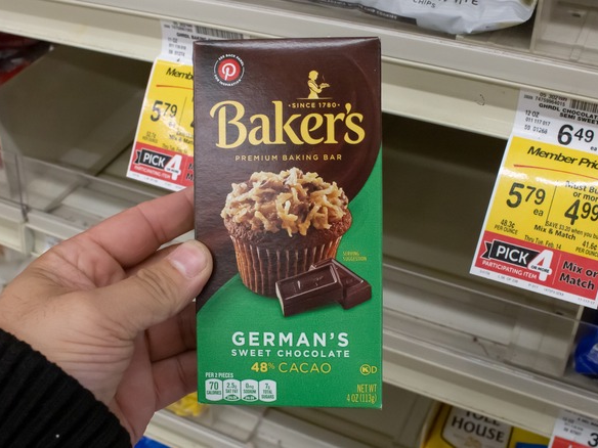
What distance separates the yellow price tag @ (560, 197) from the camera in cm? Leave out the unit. 64.2
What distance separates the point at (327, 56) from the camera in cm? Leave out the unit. 61.5
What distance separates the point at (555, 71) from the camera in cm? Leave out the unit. 61.7
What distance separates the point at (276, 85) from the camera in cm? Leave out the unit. 61.6
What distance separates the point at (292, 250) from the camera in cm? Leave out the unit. 62.4
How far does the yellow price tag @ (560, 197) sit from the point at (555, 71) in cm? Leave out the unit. 7.8
